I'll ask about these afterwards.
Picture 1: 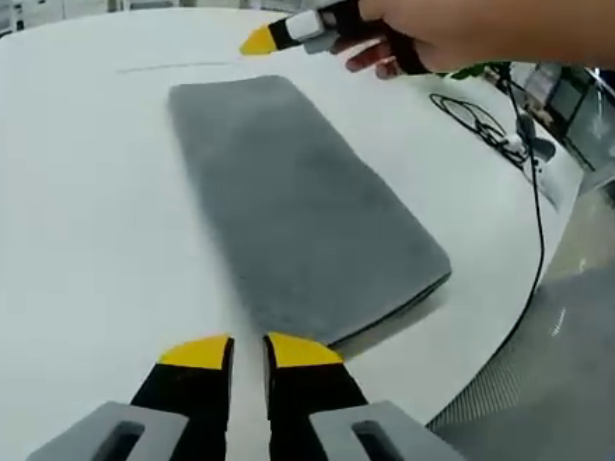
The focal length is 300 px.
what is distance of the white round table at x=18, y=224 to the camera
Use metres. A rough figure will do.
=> 0.16m or so.
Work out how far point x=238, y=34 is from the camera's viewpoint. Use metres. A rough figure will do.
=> 0.61m, roughly.
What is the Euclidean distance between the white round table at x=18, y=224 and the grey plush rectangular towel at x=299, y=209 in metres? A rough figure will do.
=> The distance is about 0.26m.
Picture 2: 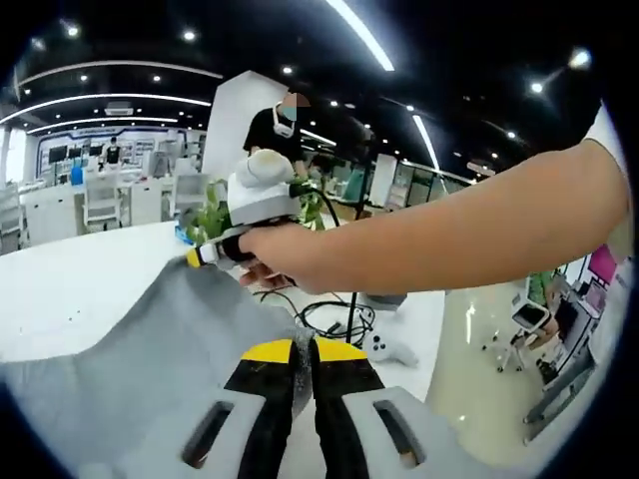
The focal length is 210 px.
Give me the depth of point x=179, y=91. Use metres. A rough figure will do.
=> Looks like 3.09m.
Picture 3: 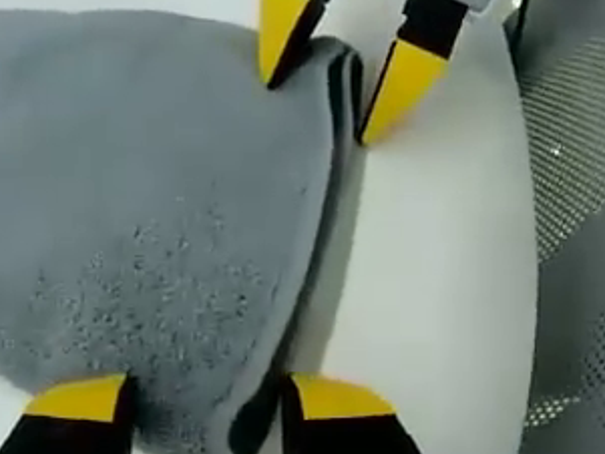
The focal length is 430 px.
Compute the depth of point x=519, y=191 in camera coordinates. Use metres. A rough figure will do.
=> Close to 0.17m.
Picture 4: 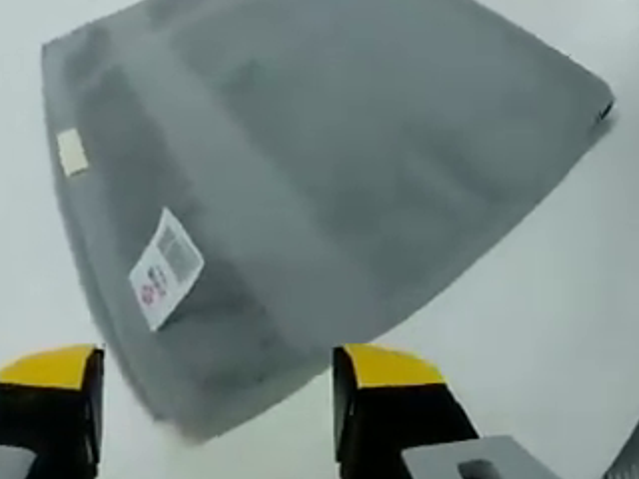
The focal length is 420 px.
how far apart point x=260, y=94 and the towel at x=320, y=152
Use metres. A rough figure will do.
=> About 0.06m.
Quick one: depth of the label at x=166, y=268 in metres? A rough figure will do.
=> Depth: 0.17m.
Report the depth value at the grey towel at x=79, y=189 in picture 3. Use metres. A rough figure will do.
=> Its depth is about 0.15m.
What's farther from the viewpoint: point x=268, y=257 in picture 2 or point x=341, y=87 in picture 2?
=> Point x=341, y=87 in picture 2 is the farther one.
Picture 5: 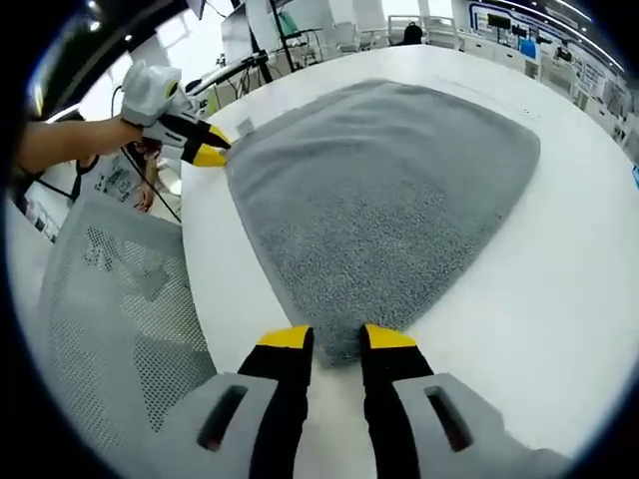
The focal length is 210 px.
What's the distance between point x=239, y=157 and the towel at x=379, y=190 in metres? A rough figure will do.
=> Somewhere around 0.23m.
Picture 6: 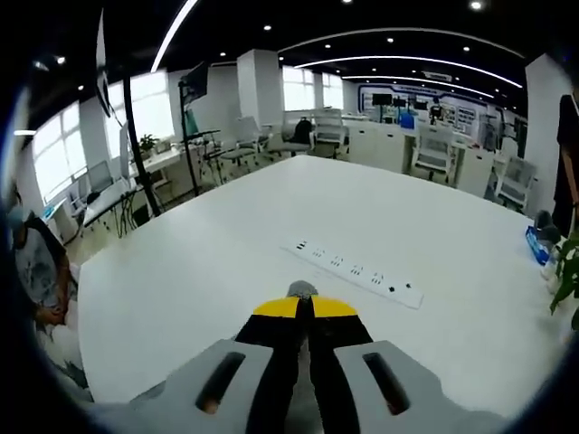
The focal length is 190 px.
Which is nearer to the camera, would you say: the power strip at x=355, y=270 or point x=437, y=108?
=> The power strip at x=355, y=270, it seems.
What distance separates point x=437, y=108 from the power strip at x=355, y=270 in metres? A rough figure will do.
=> About 5.87m, straight-line.
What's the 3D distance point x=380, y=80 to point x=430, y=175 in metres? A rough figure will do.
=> The distance is about 5.74m.
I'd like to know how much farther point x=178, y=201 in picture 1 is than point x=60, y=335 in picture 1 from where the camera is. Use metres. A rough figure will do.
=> My estimate is 0.10m.
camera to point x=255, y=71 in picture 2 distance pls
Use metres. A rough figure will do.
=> Somewhere near 2.65m.
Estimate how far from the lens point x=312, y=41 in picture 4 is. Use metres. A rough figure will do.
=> 0.30m.
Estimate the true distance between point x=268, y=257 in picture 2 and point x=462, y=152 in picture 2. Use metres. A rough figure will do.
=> Around 5.99m, point to point.
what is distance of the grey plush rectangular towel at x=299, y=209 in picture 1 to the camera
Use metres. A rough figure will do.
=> The camera is 0.27m from the grey plush rectangular towel at x=299, y=209 in picture 1.
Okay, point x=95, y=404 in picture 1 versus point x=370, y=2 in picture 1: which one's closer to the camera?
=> Point x=95, y=404 in picture 1 is closer.
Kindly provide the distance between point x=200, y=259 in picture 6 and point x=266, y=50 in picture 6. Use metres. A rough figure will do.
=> Just about 4.70m.
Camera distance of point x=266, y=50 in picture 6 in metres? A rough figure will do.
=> About 3.14m.
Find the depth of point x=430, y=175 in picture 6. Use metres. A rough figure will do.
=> About 2.08m.
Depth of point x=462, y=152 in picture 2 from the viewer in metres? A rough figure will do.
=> 4.06m, roughly.
